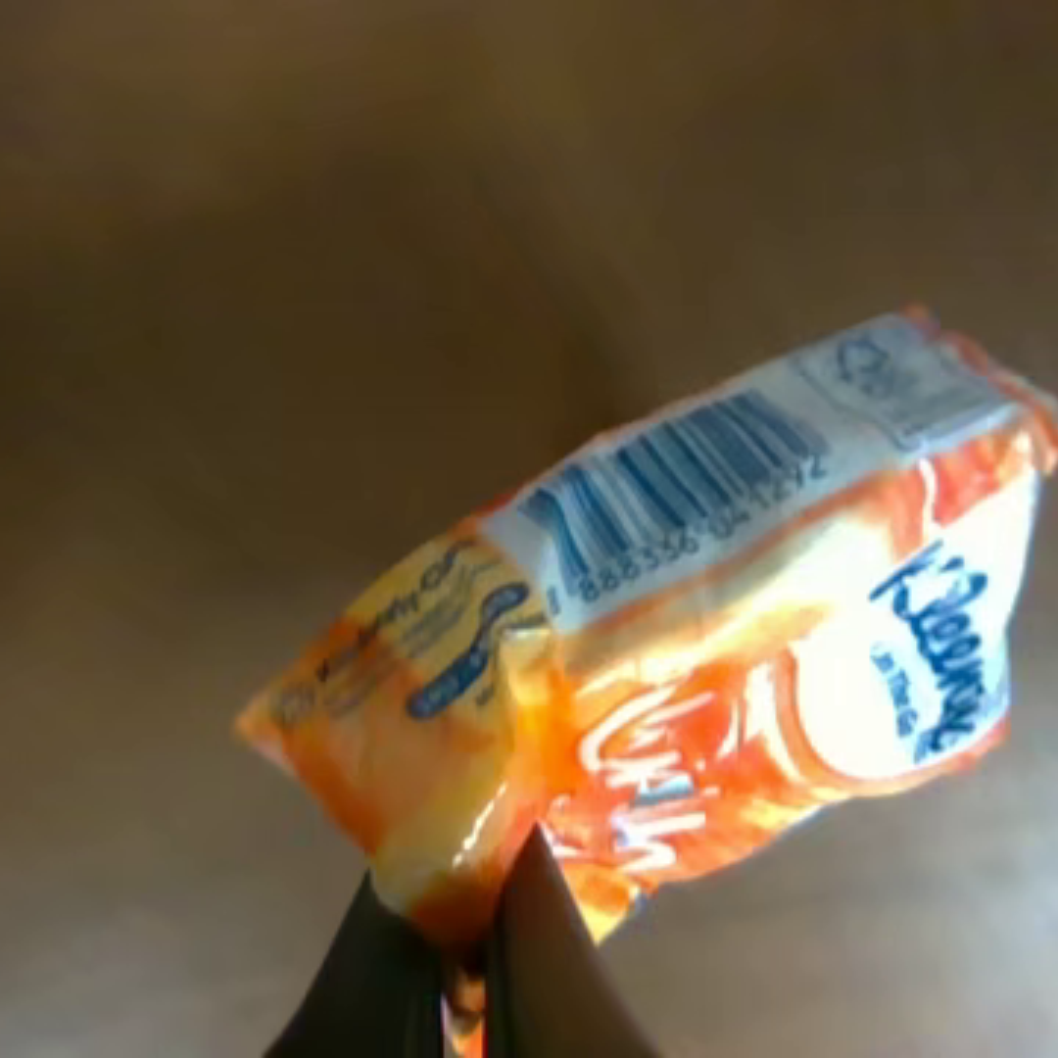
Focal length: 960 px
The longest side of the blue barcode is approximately 2.6 centimeters.
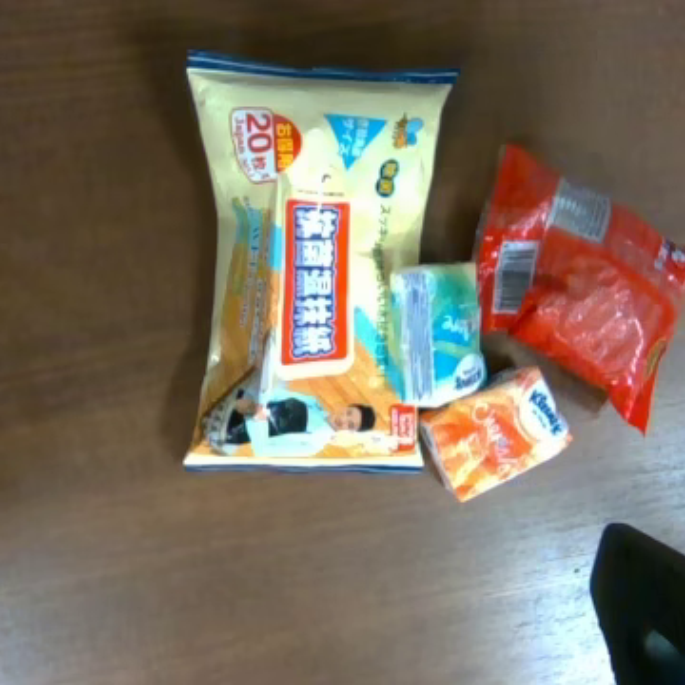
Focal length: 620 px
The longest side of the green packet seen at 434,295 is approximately 7.2 centimeters.
